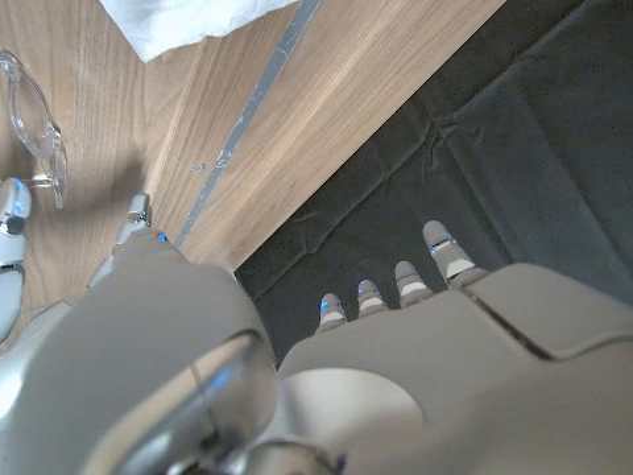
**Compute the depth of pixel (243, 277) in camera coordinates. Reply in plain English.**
Pixel (243, 277) appears at a camera distance of 39.9 inches.

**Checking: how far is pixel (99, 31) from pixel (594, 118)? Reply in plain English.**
Pixel (99, 31) and pixel (594, 118) are 19.2 inches apart.

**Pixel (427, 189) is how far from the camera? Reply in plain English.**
Pixel (427, 189) appears at a camera distance of 19.0 inches.

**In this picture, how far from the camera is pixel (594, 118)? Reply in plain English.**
The picture puts pixel (594, 118) at a depth of 12.8 inches.

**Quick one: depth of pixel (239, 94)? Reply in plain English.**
Relative to the camera, pixel (239, 94) sits at a depth of 12.9 inches.

